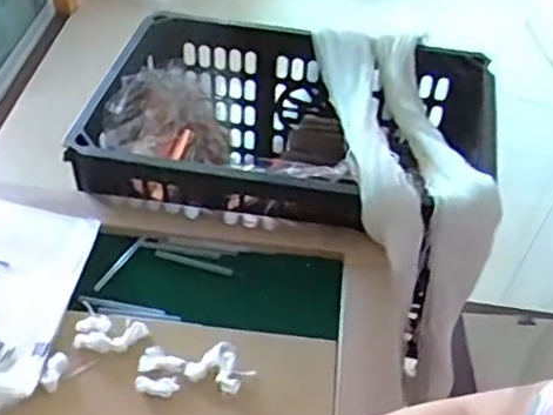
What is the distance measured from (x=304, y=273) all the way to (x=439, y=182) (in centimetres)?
16.7

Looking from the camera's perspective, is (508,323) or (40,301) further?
(508,323)

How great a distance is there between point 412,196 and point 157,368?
11.58 inches

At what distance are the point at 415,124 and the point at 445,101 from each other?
0.158 metres

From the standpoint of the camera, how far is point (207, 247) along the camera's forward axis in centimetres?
70.4

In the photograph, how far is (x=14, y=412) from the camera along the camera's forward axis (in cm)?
54.8

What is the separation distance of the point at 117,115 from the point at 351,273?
34.0cm

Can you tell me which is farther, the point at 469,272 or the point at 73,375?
the point at 469,272

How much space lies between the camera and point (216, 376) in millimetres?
581

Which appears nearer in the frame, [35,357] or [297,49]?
[35,357]

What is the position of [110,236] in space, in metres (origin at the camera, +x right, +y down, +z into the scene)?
(-0.163, 0.029, 0.698)

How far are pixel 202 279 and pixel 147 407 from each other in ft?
0.497

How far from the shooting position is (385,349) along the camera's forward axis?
27.35 inches

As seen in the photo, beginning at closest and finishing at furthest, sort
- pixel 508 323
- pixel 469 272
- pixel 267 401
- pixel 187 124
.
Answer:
pixel 267 401 < pixel 469 272 < pixel 187 124 < pixel 508 323

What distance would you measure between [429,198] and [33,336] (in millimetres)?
385

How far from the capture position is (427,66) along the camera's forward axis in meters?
0.900

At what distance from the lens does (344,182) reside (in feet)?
2.348

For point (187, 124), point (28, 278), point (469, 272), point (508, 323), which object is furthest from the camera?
point (508, 323)

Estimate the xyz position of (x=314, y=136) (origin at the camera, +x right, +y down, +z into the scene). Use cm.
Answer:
(4.7, -8.8, 88.8)

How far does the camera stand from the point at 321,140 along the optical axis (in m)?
0.890

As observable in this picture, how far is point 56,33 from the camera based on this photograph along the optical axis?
277.1 cm

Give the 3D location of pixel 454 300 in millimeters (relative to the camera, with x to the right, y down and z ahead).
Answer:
(188, 98, 748)

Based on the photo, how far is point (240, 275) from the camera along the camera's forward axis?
26.75 inches
